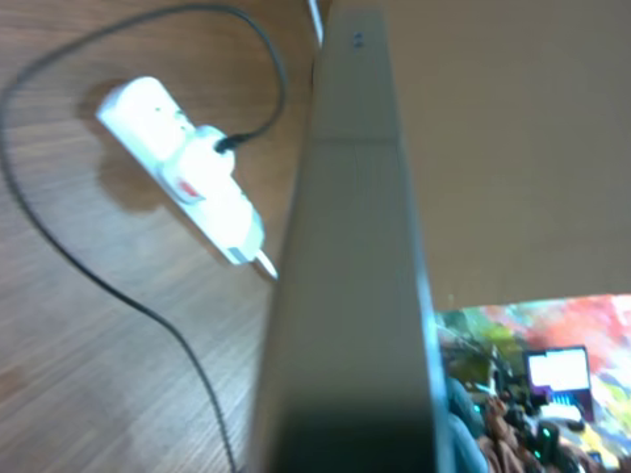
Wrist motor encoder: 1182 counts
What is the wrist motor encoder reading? 1182 counts
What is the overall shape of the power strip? Long and roughly rectangular
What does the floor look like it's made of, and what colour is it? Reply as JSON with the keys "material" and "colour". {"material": "wood", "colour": "brown"}
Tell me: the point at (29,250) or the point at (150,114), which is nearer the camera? The point at (29,250)
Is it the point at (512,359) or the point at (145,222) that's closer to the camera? The point at (145,222)
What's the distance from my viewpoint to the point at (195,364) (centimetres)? 41.5 centimetres
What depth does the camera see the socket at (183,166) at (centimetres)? 36.7 centimetres
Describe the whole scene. A white power strip with a plug in it lies on a brown wooden floor, and a dark cable loops away from the plug. A large greyish-tan panel with a straight edge fills much of the middle and upper right. In the lower right are a lit screen, some blurry clutter and a brightly coloured, painted-looking background.
